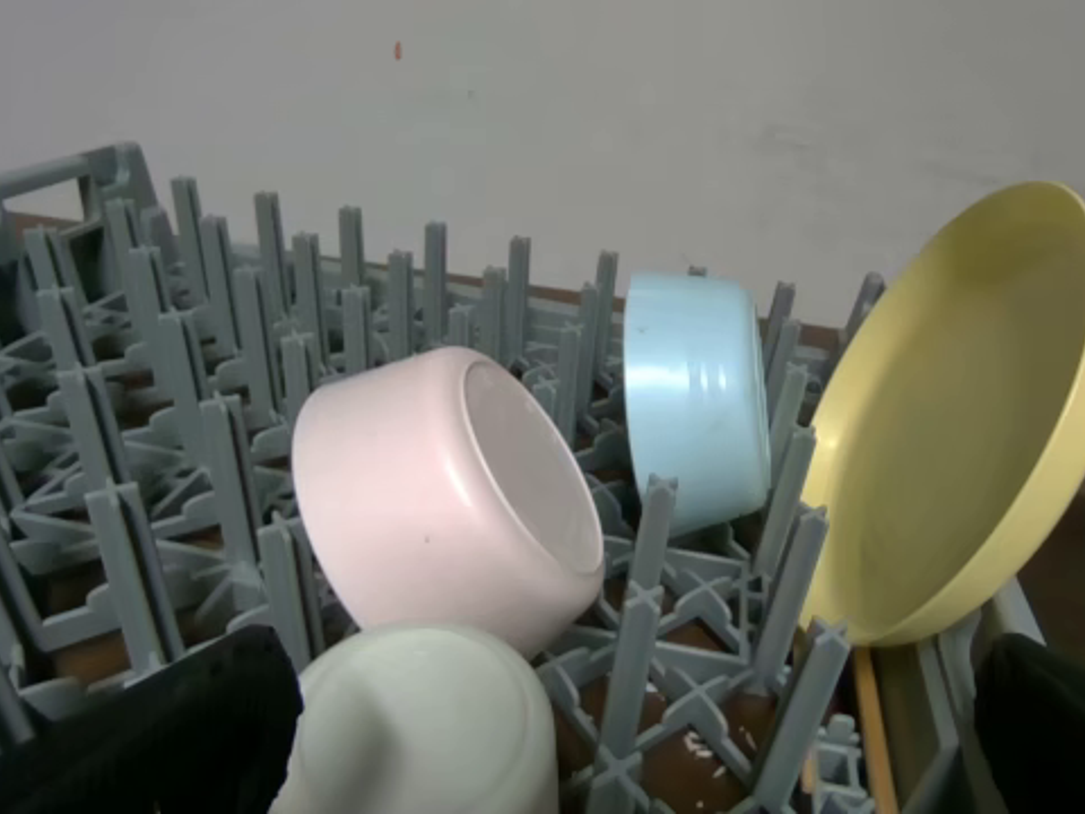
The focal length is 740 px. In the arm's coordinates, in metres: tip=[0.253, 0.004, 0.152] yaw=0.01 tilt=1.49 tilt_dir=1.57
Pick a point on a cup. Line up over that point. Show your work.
Cup: pixel (692, 342)
Where the gripper would land: below the image
Error right in the image ≈ 0.026 m
Error up in the image ≈ 0.182 m
Image right, in the arm's axes = (cos(yaw), sin(yaw)) = (cos(0.01), sin(0.01)) = (1.000, 0.010)
Image up, in the arm's axes = (-sin(yaw), cos(yaw)) = (-0.010, 1.000)
Move = error right × image right + error up × image up = 0.026 × (1.000, 0.010) + 0.182 × (-0.010, 1.000) = (0.024, 0.182) m
Goal = tip + move = (0.253, 0.004) + (0.024, 0.182) = (0.277, 0.186) m
Length of the move = √(0.024² + 0.182²) = 0.184 m
Lined up before the move (within 0.02 m)? 0.184 ≥ 0.02, so no
